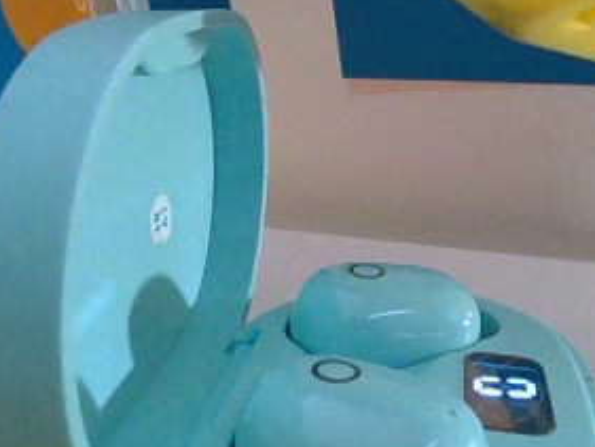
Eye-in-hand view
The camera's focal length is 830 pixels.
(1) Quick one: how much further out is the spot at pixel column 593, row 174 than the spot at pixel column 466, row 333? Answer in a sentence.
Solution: Behind the spot at pixel column 466, row 333, at a greater camera distance, sits the spot at pixel column 593, row 174, by 61.7 cm.
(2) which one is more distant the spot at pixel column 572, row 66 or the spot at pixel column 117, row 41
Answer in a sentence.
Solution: Comparing the spot at pixel column 572, row 66 with the spot at pixel column 117, row 41, the object at greater depth is the spot at pixel column 572, row 66.
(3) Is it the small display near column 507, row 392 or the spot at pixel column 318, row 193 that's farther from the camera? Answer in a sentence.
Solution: Between the small display near column 507, row 392 and the spot at pixel column 318, row 193, the object deeper in the scene is the spot at pixel column 318, row 193.
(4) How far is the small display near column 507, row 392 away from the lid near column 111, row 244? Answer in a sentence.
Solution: The vector from the small display near column 507, row 392 to the lid near column 111, row 244 has a length of 3.9 cm.
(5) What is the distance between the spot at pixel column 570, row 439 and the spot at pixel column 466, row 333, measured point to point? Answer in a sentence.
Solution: The distance from the spot at pixel column 570, row 439 to the spot at pixel column 466, row 333 is 2.0 cm.
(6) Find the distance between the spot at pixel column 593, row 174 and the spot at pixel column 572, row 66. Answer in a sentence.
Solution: The distance of the spot at pixel column 593, row 174 from the spot at pixel column 572, row 66 is about 10.0 cm.
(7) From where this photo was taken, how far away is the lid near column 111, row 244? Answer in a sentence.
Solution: The distance from the camera to the lid near column 111, row 244 is 7.5 cm.
